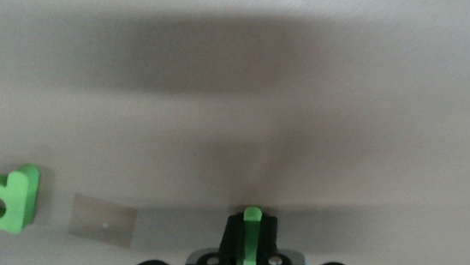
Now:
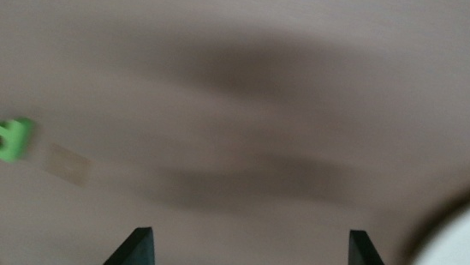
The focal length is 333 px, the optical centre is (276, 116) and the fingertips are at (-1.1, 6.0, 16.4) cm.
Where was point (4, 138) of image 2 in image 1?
[1, 200]
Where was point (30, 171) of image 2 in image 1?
[54, 238]
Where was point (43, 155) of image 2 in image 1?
[66, 213]
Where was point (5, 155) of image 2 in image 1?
[6, 223]
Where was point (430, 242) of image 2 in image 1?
out of view
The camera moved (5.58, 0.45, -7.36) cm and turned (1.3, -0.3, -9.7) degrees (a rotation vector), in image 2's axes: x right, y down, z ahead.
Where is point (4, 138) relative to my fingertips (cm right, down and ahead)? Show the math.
Match in image 1: (1, 200)
Lens distortion: small
Without the rotation = (1, 200) rotated by (-1.3, 0.3, 9.7) degrees = (-8, 160)
Parallax in y = 160 - 138 = 22 px
Pixels from centre = 160 - 116 = 44 px
Depth = (focal length × move down - pixels from centre × move ahead) / parallax = (333 × 0.45 - 44 × (-7.36)) / 22 = (149.85 - (-323.84)) / 22 = 473.69 / 22 = 21.5 cm
Right of the camera ≈ -17.8 cm
Down from the camera ≈ 1.5 cm
From the fingertips = (right, down, depth) - fingertips = (-17.8, 1.5, 21.5) - (-1.1, 6.0, 16.4) = (-16.7, -4.5, 5.1) cm
Between the fingers? no
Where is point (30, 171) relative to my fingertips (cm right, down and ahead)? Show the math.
Match in image 1: (54, 238)
Lens distortion: small
Without the rotation = (54, 238) rotated by (-1.3, 0.3, 9.7) degrees = (37, 207)
Parallax in y = 207 - 171 = 36 px
Pixels from centre = 207 - 116 = 91 px
Depth = (focal length × move down - pixels from centre × move ahead) / parallax = (333 × 0.45 - 91 × (-7.36)) / 36 = (149.85 - (-669.76)) / 36 = 819.61 / 36 = 22.8 cm
Right of the camera ≈ -17.1 cm
Down from the camera ≈ 3.8 cm
From the fingertips = (right, down, depth) - fingertips = (-17.1, 3.8, 22.8) - (-1.1, 6.0, 16.4) = (-16.0, -2.2, 6.4) cm
Between the fingers? no
